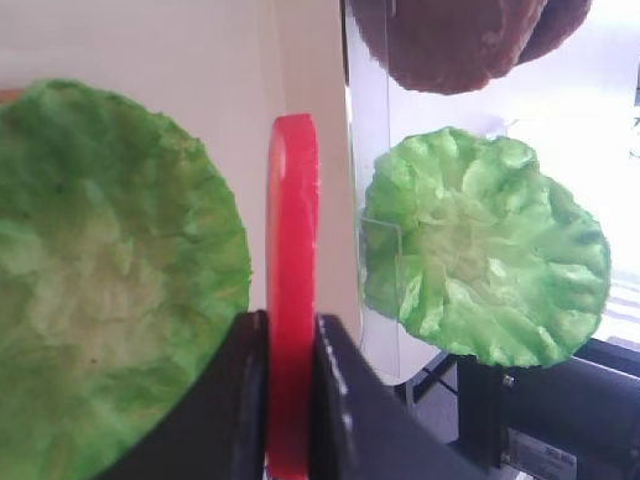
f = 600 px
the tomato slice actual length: 6.4 cm.
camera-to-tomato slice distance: 10.5 cm.
